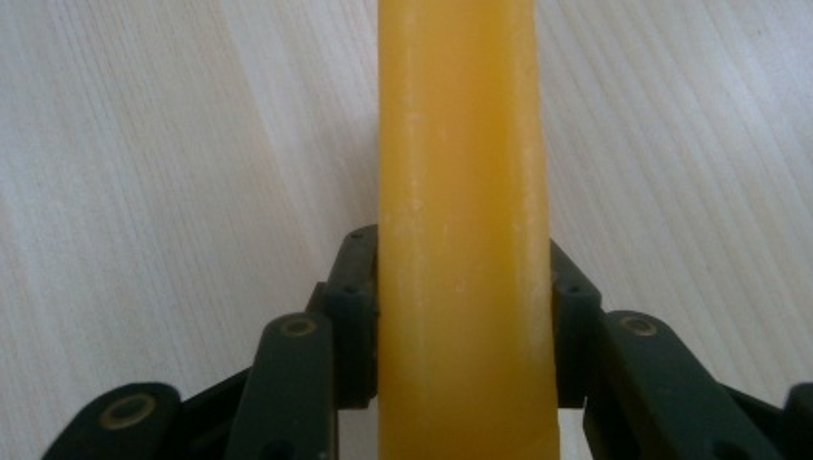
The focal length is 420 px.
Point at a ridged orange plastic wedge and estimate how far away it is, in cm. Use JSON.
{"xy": [466, 372], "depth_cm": 7.0}
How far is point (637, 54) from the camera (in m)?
0.164
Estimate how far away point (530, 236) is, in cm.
7.4
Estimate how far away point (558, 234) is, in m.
0.154
